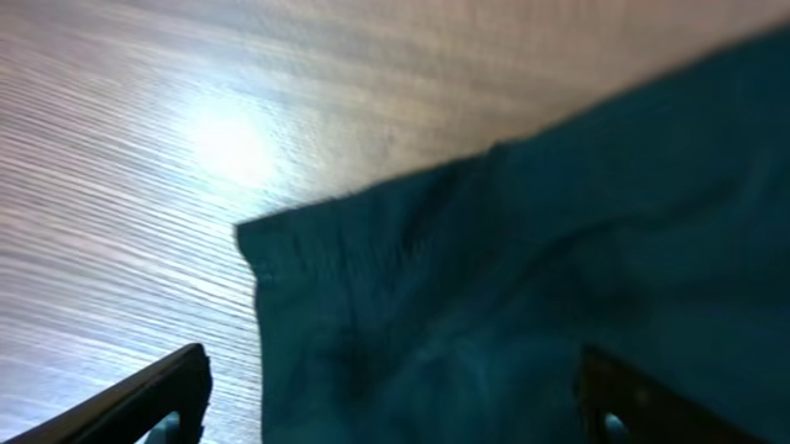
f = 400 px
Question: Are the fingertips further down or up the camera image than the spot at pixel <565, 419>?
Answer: up

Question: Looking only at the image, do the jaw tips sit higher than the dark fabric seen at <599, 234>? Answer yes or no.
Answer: no

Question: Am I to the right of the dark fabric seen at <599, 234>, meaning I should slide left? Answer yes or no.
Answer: no

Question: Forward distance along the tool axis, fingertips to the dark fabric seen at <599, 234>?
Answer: 9.9 centimetres

